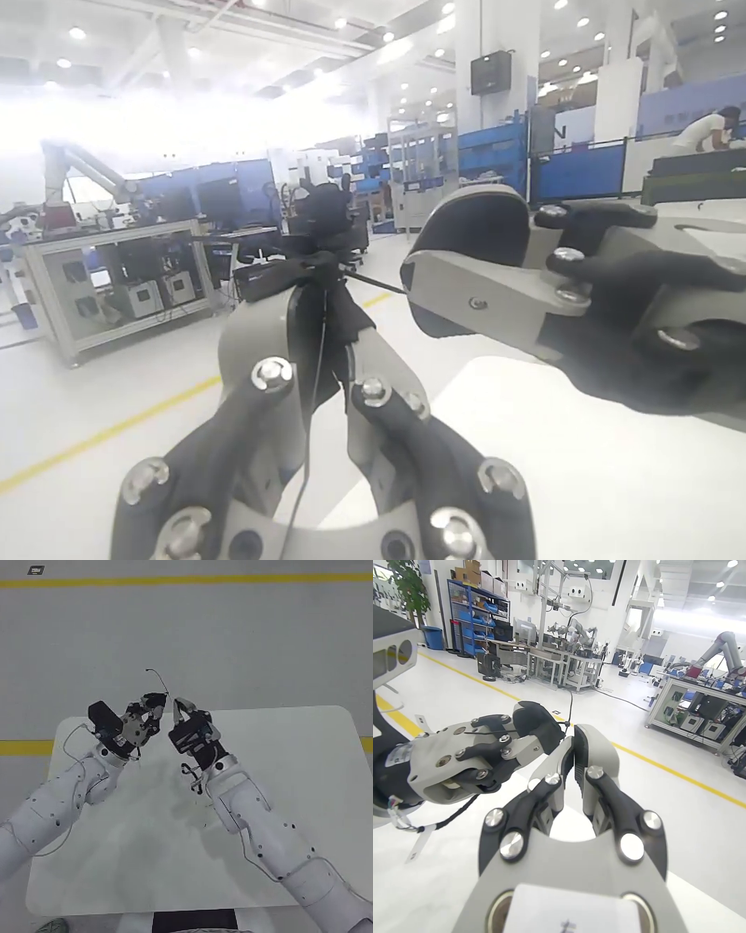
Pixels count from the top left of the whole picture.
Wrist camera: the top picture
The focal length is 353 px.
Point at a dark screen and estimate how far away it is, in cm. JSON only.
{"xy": [492, 75], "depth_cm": 630.4}
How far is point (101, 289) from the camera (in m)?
3.037
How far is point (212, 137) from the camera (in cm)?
946.7
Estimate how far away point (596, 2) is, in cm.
924.0
